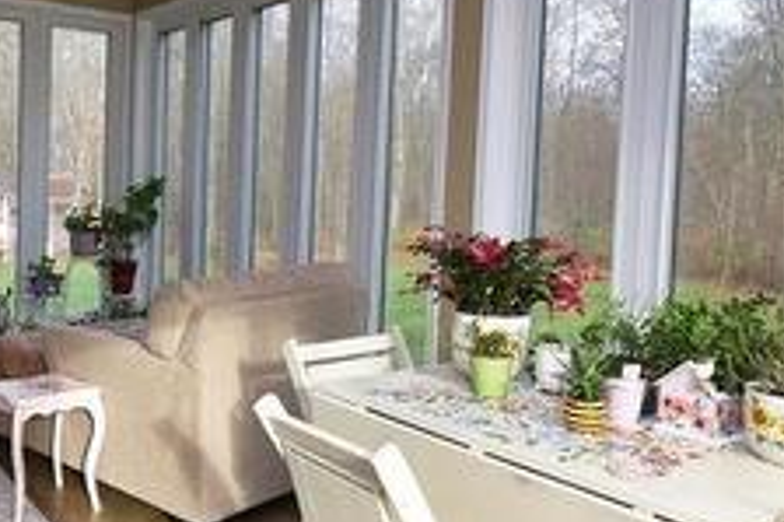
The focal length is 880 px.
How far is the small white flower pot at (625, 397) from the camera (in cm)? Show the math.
Endpoints: (626, 364), (626, 431)
True span ≈ 14.5 cm
Span in the image = 431 − 364 = 67 px
Distance from the camera = focal length × true span / span in the image = 880 × 14.5 / 67 = 190.4 cm
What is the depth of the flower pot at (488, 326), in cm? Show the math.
Endpoints: (451, 341), (529, 341)
True span ≈ 19.5 cm
Span in the image = 529 − 451 = 78 px
Distance from the camera = focal length × true span / span in the image = 880 × 19.5 / 78 = 220.0 cm
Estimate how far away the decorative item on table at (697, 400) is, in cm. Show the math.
Endpoints: (655, 401), (740, 401)
True span ≈ 18.5 cm
Span in the image = 740 − 655 = 85 px
Distance from the camera = focal length × true span / span in the image = 880 × 18.5 / 85 = 191.5 cm
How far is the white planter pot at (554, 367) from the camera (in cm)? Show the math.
Endpoints: (551, 341), (551, 393)
True span ≈ 12.9 cm
Span in the image = 393 − 341 = 52 px
Distance from the camera = focal length × true span / span in the image = 880 × 12.9 / 52 = 218.3 cm
